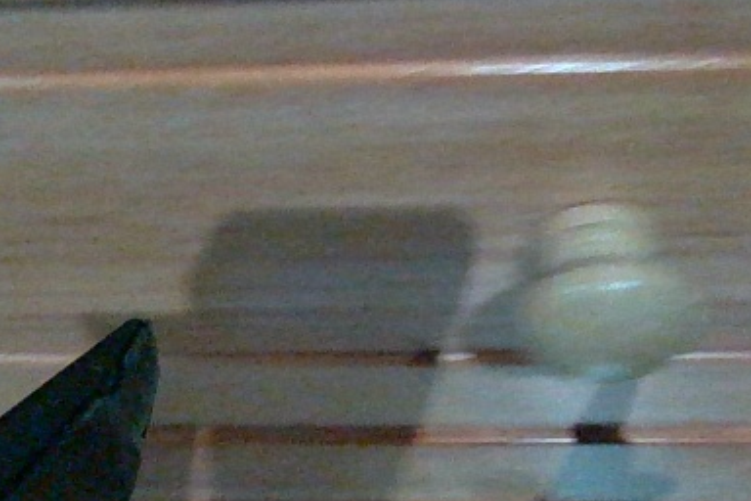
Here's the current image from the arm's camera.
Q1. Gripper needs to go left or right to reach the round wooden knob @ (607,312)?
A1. right

